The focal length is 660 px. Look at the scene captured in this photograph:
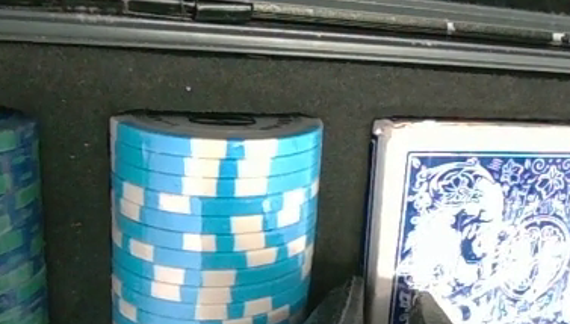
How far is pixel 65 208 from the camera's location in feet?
0.409

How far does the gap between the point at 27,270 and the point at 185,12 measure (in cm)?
5.2

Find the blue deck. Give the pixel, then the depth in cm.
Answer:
(528,233), 15.1 cm

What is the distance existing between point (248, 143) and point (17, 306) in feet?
0.159

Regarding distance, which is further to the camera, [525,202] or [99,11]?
[525,202]

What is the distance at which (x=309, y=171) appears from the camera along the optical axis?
0.123m

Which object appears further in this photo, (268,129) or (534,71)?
(534,71)

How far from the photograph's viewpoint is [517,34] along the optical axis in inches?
5.54

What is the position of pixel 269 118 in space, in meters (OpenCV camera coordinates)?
(-0.002, -0.008, 0.131)

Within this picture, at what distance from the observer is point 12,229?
0.114m

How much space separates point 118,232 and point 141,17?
38mm

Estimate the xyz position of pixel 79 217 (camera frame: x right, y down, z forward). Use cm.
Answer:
(-3.7, 1.0, 12.6)

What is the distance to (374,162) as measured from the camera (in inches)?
5.42

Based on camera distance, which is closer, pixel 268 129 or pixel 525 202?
pixel 268 129

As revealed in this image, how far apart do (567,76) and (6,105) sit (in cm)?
11.8

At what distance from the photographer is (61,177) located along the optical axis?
123 millimetres

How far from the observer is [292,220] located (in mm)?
122

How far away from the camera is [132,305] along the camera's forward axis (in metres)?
0.125
